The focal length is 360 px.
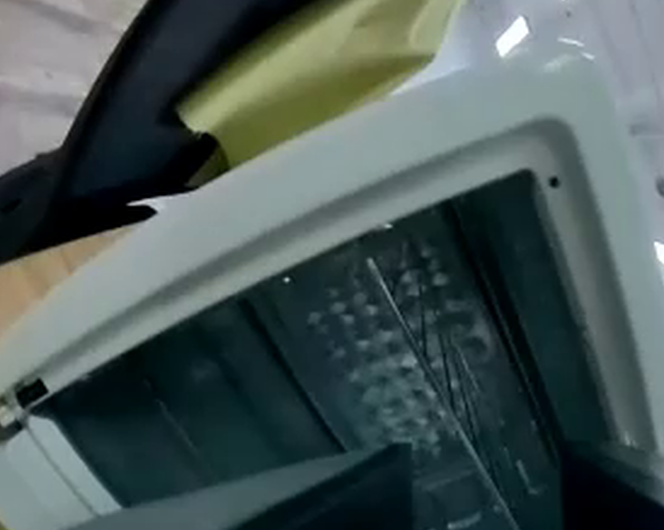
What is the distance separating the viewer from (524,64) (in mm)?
74

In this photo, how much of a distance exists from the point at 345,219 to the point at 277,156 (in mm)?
22

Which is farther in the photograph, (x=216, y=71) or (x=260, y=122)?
(x=260, y=122)

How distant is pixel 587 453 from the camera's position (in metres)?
0.065

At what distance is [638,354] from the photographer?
0.083 metres

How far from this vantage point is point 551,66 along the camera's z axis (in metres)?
0.072

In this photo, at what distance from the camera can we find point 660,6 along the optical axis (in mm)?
1740

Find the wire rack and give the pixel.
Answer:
[468, 434]

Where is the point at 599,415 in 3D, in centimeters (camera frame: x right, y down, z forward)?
(9.6, 6.0, 10.7)

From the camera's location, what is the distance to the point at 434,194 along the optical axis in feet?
0.296

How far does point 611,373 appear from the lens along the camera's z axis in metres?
0.091

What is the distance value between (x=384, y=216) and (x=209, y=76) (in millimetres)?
384

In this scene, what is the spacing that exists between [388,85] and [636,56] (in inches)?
137.14

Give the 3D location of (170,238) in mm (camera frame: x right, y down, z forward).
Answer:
(-41, -7, 99)

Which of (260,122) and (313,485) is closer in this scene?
(313,485)

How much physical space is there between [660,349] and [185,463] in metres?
0.245

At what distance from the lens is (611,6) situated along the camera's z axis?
2.278 m

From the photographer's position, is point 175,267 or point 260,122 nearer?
point 175,267
